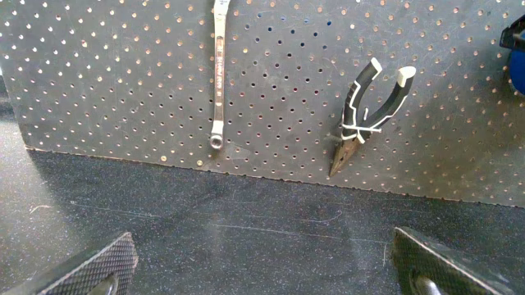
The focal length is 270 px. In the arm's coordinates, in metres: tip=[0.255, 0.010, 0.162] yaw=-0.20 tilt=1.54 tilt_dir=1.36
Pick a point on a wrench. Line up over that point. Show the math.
Wrench: at (218, 74)
Spot straight below the gripper: below the picture
Error right in the picture ≈ -0.059 m
Error up in the picture ≈ 0.242 m
Picture right, in the arm's axes = (cos(yaw), sin(yaw)) = (cos(-0.20), sin(-0.20)) = (0.980, -0.199)
Picture up, in the arm's axes = (-sin(yaw), cos(yaw)) = (0.199, 0.980)
Move = error right * picture right + error up * picture up = -0.059 * (0.980, -0.199) + 0.242 * (0.199, 0.980) = (-0.010, 0.249) m
New position = tip + move = (0.255, 0.010) + (-0.010, 0.249) = (0.245, 0.259) m
Distance to move = sqrt((-0.010)^2 + 0.249^2) = 0.249 m
Lined up before moving (within 0.02 m)? 0.249 >= 0.02, so no
